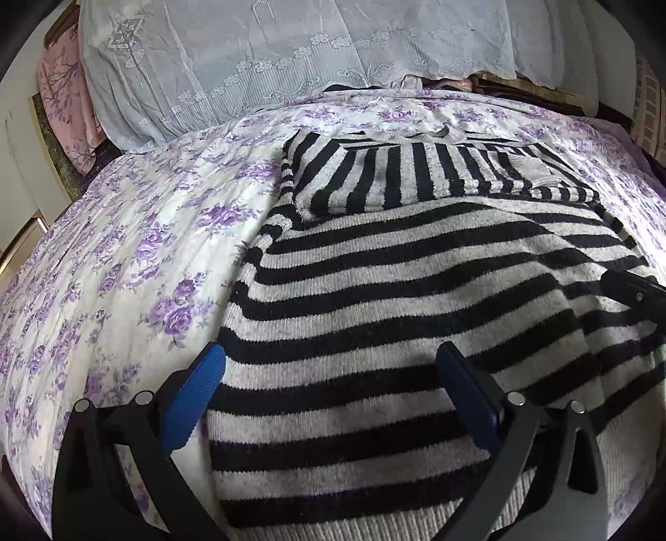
what is distance of the spot at pixel (185, 188) to the camera
(Unit: cm) Leave out the unit. 29.4
Estimate the true distance between the spot at pixel (315, 305) and the spot at pixel (467, 393). (Unit: cm) Leave out the unit. 9.5
Which of the spot at pixel (485, 94) and the spot at pixel (315, 305) is at the greater distance from the camera? spot at pixel (485, 94)
Checking: how far is the spot at pixel (473, 152) from my camera right now in cm? Leave out the unit. 24.1
